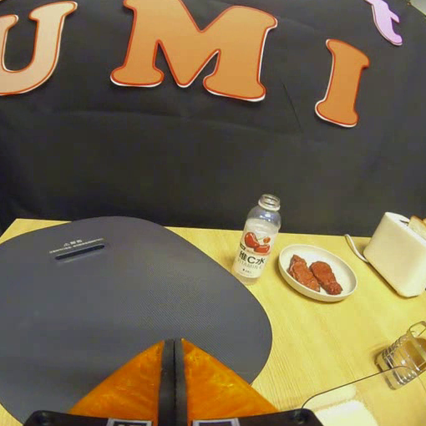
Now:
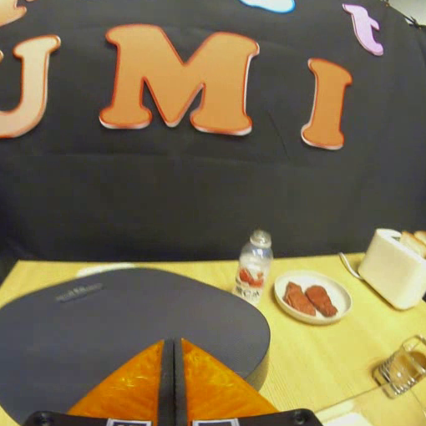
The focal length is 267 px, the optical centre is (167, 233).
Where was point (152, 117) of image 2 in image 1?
[164, 78]
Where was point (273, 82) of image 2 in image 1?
[289, 55]
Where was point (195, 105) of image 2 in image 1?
[209, 70]
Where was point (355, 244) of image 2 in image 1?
[361, 227]
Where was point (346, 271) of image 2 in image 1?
[351, 252]
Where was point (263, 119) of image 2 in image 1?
[277, 89]
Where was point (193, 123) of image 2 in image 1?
[205, 86]
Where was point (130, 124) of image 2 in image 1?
[141, 84]
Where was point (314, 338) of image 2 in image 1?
[317, 315]
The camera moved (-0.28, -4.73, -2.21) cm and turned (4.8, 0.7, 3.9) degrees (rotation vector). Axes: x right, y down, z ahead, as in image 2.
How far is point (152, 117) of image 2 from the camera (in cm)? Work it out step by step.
Same point in image 1: (164, 78)
Lens distortion: too large to triangulate
Depth ≈ 55.2 cm
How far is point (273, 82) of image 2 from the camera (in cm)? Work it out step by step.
Same point in image 1: (289, 55)
Lens distortion: too large to triangulate
Depth ≈ 52.0 cm
